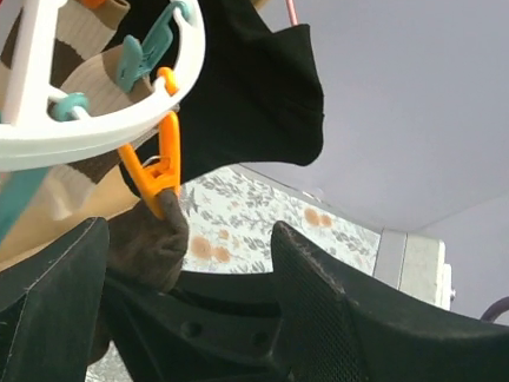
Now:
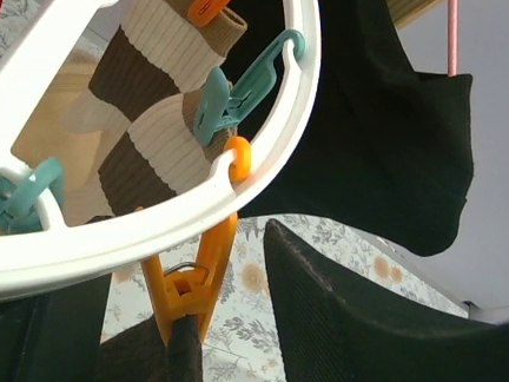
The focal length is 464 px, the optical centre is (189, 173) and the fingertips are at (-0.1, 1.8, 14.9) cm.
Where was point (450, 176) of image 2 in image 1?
[307, 98]
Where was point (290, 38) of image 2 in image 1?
[176, 6]
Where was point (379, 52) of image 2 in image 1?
[242, 21]
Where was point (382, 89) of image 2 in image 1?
[246, 45]
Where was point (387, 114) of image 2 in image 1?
[254, 64]
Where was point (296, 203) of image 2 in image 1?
[215, 156]
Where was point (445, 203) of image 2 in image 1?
[309, 120]
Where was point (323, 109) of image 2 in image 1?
[212, 72]
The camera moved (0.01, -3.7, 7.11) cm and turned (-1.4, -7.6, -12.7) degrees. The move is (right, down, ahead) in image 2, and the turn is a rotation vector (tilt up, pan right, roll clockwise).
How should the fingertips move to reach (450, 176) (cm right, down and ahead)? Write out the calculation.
Match in image 1: (307, 98)
Lens distortion: small
Corrected for the turn = (307, 98) rotated by (1.4, 7.6, 12.7) degrees = (391, 119)
Shift in x = 391 - 450 = -59 px
Pixels from centre = 391 - 189 = 202 px
Depth = (focal length * move right - pixels from centre * move ahead) / shift = (464 * 0.01 - 202 * 7.11) / (-59) = (4.64 - 1436.22) / (-59) = -1431.58 / (-59) = 24.3 cm
Right of the camera: about 13.8 cm
Down from the camera: about 0.2 cm
From the fingertips = (right, down, depth) - fingertips = (13.8, 0.2, 24.3) - (-0.1, 1.8, 14.9) = (13.9, -1.6, 9.4) cm
Would the fingertips close on that exact spot? no
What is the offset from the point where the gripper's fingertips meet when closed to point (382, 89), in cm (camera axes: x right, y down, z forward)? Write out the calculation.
Match in image 1: (246, 45)
Lens distortion: small
Corrected for the turn = (246, 45) rotated by (1.4, 7.6, 12.7) degrees = (339, 52)
Shift in x = 339 - 382 = -43 px
Pixels from centre = 339 - 189 = 150 px
Depth = (focal length * move right - pixels from centre * move ahead) / shift = (464 * 0.01 - 150 * 7.11) / (-43) = (4.64 - 1066.5) / (-43) = -1061.86 / (-43) = 24.7 cm
Right of the camera = (x - centre x) * depth / focal length = (382 - 189) * 24.7 / 464 = 10.3 cm
Down from the camera = (y - centre y) * depth / focal length = (89 - 173) * 24.7 / 464 = -4.5 cm
From the fingertips = (right, down, depth) - fingertips = (10.3, -4.5, 24.7) - (-0.1, 1.8, 14.9) = (10.4, -6.3, 9.8) cm
Would the fingertips close on that exact spot? no
